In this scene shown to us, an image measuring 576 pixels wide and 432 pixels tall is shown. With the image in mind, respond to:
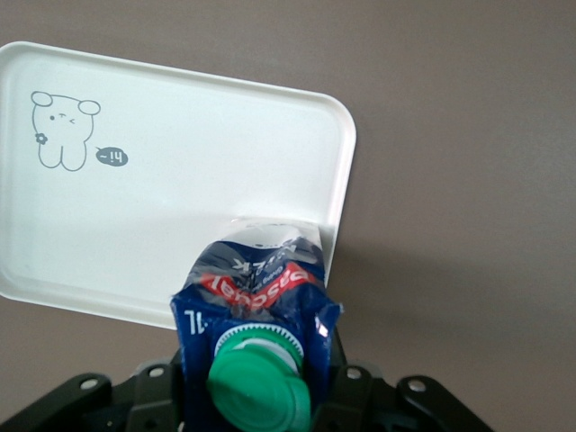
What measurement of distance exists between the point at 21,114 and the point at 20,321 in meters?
0.191

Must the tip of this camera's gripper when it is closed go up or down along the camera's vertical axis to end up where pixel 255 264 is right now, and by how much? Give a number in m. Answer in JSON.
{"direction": "up", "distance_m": 0.038}

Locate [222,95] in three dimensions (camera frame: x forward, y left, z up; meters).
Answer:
(0.292, 0.057, 0.102)

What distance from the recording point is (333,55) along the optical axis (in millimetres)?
286

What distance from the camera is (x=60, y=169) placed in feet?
1.002

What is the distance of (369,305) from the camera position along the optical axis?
31.3 centimetres

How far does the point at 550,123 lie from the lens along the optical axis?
0.943 feet

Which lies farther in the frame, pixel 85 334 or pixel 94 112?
pixel 85 334

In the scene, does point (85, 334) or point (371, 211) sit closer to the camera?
point (371, 211)

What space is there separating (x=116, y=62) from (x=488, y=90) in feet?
1.021

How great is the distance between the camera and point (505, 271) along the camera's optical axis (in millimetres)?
305

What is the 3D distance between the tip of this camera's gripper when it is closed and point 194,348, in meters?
0.052

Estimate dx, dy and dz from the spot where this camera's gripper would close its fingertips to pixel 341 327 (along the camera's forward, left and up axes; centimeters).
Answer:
(15.3, -5.7, -4.0)

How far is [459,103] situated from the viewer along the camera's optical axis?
11.32 inches

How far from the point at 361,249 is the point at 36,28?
0.334 metres

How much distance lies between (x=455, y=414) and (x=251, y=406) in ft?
0.198

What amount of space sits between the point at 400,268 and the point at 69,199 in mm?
301

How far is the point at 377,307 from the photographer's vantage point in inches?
12.33

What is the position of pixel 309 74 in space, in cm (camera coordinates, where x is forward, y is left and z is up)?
(28.8, -1.6, 11.9)

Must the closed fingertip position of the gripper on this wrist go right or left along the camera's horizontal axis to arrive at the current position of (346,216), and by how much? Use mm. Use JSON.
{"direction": "right", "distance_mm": 60}

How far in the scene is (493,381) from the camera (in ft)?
1.048

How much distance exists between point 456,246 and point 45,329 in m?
0.387

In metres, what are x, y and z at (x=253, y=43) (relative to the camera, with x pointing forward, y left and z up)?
(0.286, 0.031, 0.144)

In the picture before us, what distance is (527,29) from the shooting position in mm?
278
